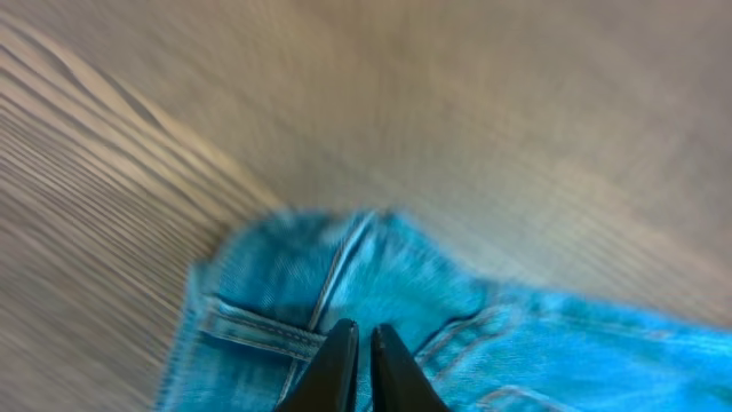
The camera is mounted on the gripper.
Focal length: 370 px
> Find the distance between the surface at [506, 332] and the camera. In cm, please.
The z-distance from the camera to the surface at [506, 332] is 19.9 cm.
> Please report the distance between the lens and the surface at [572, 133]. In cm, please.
Measured from the camera, the surface at [572, 133] is 23.5 cm away.
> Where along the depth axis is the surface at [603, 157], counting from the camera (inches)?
The estimated depth of the surface at [603, 157] from the camera is 9.2 in.
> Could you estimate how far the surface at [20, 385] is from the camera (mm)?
The camera is separated from the surface at [20, 385] by 160 mm.
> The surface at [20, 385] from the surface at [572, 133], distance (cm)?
Going straight from the surface at [20, 385] to the surface at [572, 133] covers 31.7 cm.
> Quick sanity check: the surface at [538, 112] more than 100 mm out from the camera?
Yes
